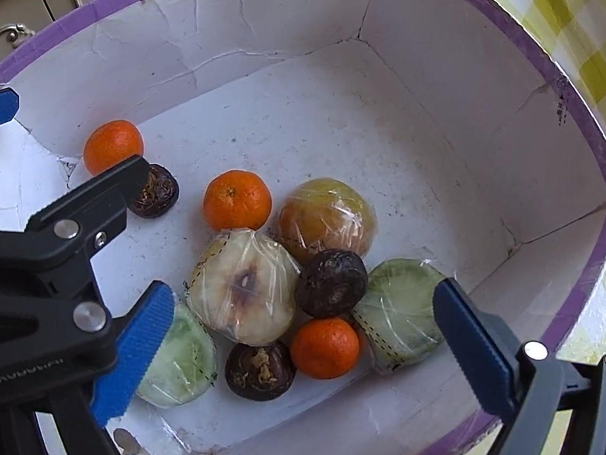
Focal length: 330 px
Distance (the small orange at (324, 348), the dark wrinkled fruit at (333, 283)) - 1.4 inches.
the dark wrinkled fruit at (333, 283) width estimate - 1.6 inches.
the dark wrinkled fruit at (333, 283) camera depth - 6.4 inches.
